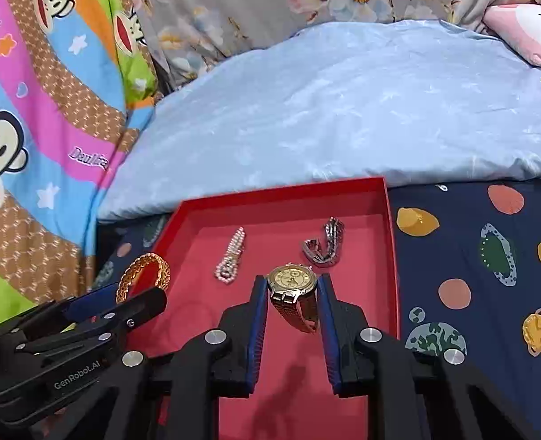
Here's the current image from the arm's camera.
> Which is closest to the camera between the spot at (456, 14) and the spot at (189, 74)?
The spot at (456, 14)
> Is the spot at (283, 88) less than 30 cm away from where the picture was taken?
Nope
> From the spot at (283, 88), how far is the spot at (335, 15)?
51.8 cm
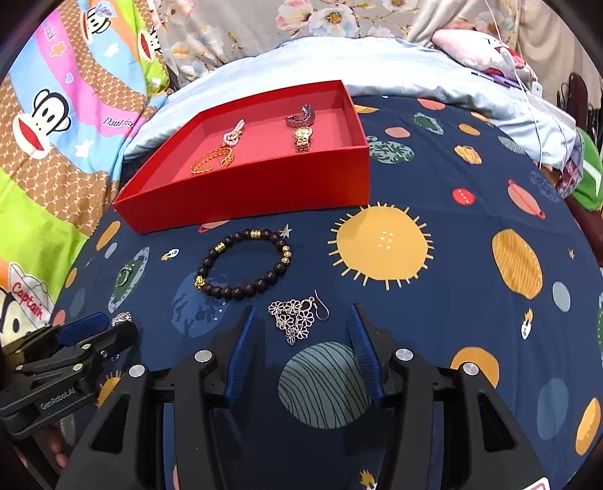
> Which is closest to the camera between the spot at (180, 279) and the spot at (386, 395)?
The spot at (386, 395)
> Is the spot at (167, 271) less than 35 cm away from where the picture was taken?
Yep
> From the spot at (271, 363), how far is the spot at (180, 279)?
10.1 cm
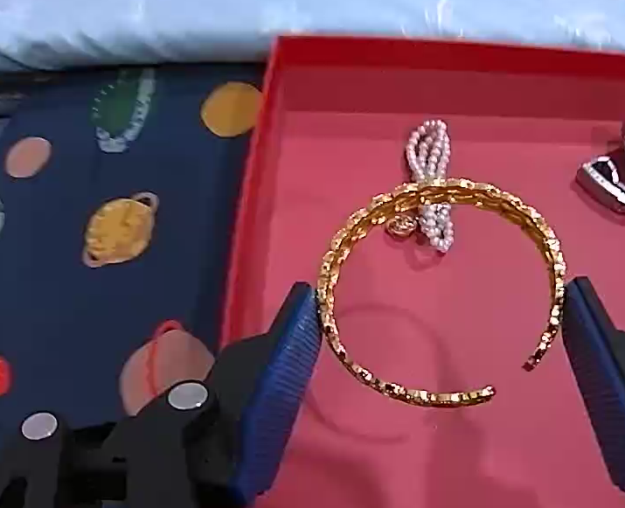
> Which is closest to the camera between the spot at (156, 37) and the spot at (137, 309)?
The spot at (137, 309)
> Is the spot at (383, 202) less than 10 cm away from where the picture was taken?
Nope
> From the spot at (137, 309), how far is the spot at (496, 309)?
15.1 cm
